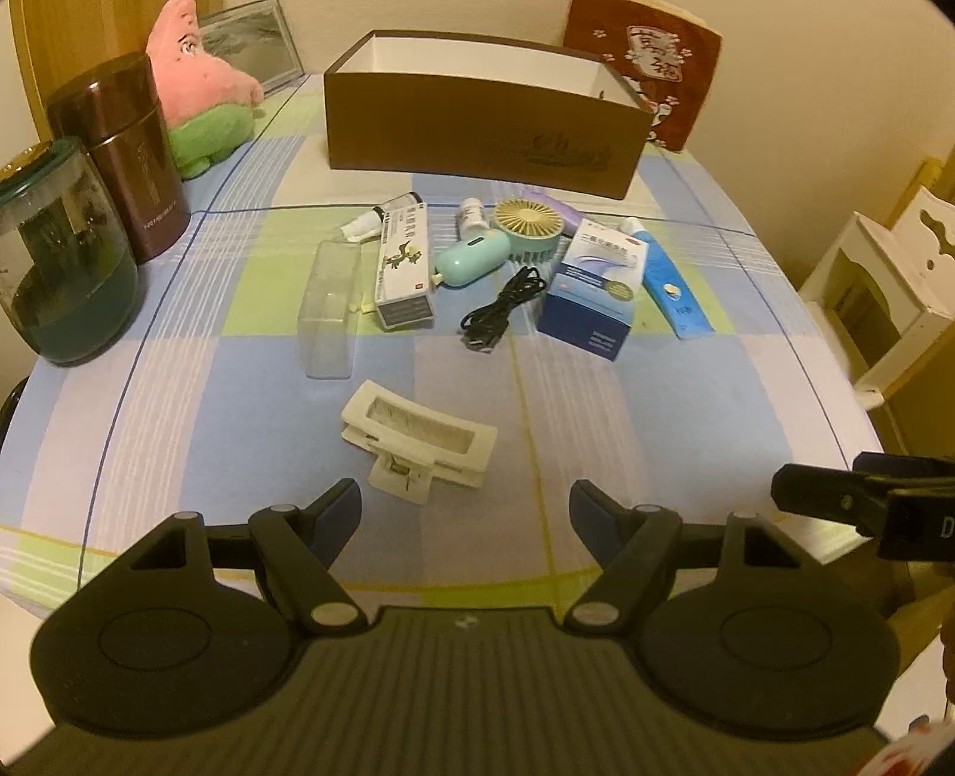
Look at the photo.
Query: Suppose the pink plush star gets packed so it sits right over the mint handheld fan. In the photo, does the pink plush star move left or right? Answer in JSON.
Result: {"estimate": "right"}
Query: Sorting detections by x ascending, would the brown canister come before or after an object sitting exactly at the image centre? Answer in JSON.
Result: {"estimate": "before"}
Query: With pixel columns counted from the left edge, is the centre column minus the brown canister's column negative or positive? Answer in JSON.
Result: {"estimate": "positive"}
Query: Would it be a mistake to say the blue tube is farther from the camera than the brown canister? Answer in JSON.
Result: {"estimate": "no"}
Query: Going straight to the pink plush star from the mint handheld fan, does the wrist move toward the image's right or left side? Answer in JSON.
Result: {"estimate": "left"}
